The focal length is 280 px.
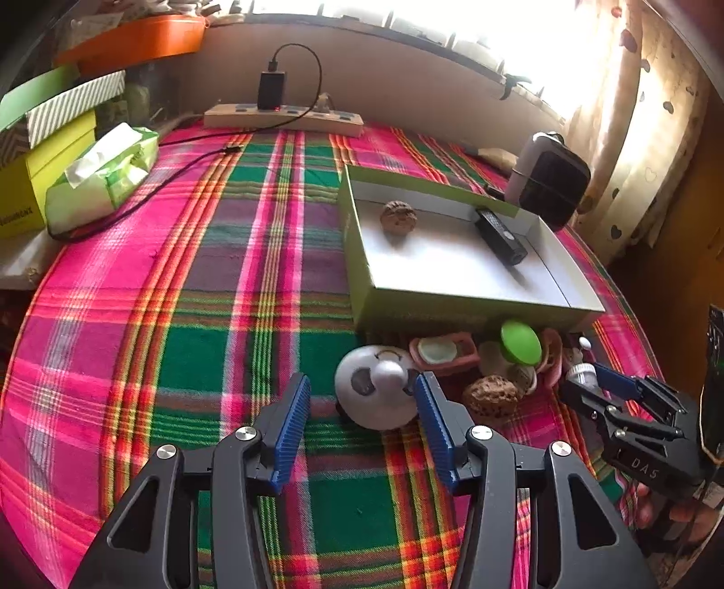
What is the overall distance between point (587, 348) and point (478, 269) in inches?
4.55

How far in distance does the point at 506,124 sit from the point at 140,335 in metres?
0.765

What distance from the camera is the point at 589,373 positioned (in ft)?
0.492

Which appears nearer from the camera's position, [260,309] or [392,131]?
[260,309]

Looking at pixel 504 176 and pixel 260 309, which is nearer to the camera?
pixel 260 309

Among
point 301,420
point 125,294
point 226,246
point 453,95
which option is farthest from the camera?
point 453,95

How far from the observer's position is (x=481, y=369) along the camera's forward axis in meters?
0.159

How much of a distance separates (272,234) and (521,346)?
18.1 centimetres

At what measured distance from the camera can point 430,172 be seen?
348 mm

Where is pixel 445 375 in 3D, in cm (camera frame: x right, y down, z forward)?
(4.4, 3.5, 13.8)

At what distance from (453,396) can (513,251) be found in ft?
0.511

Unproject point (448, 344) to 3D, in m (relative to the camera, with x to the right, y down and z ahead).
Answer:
(0.045, 0.019, 0.138)

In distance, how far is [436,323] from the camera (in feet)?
0.515

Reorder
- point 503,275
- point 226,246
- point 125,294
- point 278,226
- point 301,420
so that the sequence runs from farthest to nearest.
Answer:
point 503,275
point 278,226
point 226,246
point 125,294
point 301,420

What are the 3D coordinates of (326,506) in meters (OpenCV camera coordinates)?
(-0.015, 0.085, 0.097)

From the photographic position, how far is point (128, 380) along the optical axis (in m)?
0.102

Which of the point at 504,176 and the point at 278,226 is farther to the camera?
the point at 504,176

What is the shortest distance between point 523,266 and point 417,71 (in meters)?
0.474

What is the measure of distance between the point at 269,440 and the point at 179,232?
175 mm

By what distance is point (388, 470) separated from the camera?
113 millimetres

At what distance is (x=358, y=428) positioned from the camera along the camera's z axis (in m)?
0.123

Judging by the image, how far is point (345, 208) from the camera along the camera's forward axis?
7.71 inches

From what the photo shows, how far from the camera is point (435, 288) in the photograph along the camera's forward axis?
194mm
